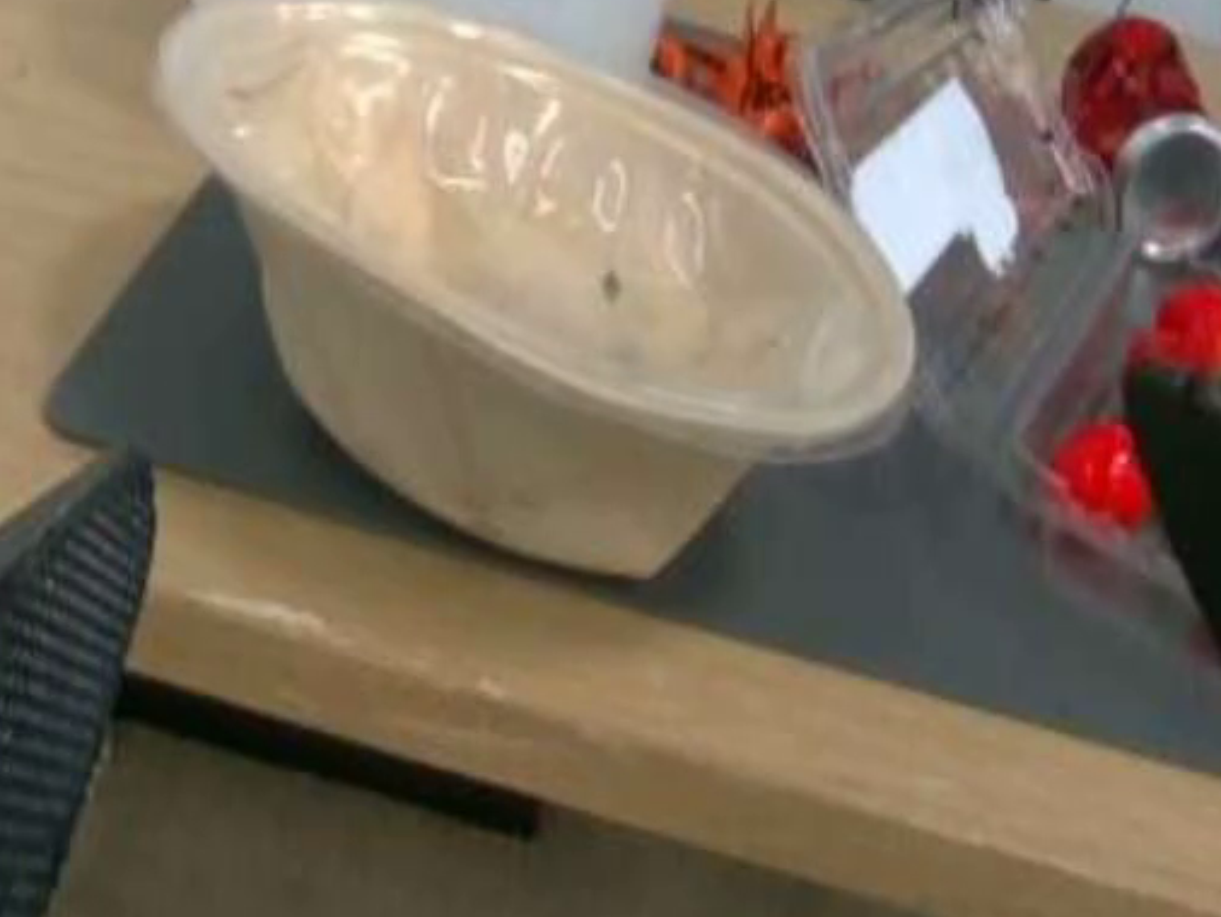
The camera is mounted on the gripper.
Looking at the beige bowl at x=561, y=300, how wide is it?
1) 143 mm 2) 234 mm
1) 143 mm
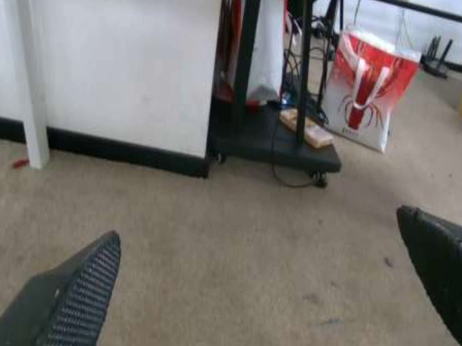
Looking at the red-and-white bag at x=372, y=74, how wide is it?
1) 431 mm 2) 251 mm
2) 251 mm
